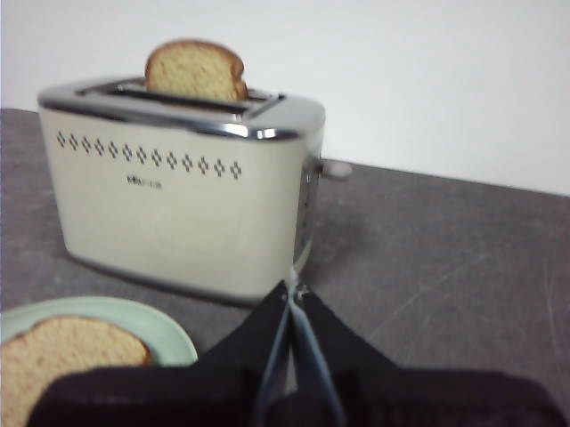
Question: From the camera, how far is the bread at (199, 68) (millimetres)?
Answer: 356mm.

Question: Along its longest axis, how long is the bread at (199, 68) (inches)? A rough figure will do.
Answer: 3in.

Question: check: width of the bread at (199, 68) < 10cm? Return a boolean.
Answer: True

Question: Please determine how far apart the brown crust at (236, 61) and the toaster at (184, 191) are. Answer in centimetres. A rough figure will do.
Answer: 13cm.

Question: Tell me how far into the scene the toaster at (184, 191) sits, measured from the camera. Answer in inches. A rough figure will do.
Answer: 13in.

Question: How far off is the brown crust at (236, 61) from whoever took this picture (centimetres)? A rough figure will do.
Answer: 37cm.

